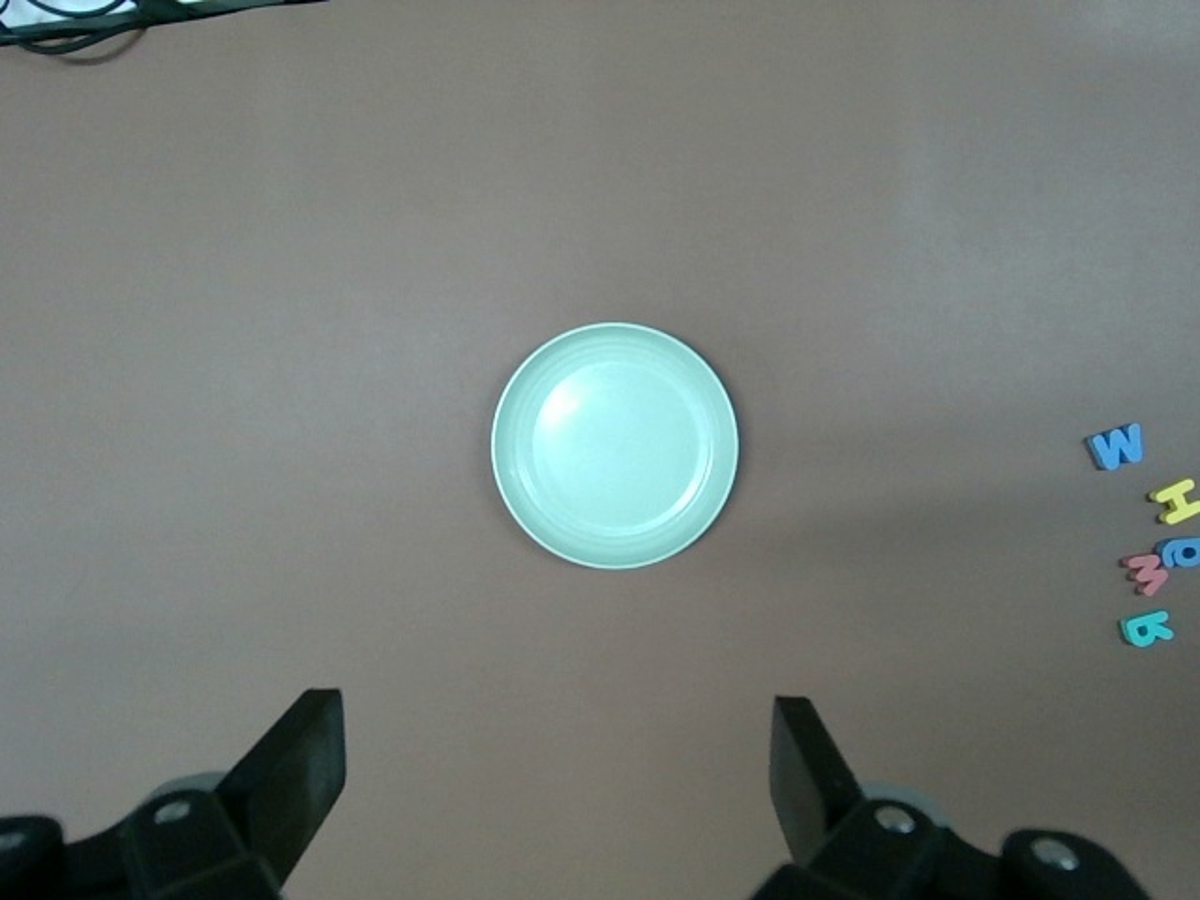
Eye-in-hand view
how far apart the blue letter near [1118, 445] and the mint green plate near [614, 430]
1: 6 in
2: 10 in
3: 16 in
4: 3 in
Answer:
3: 16 in
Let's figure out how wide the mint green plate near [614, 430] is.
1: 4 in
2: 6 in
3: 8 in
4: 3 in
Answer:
3: 8 in
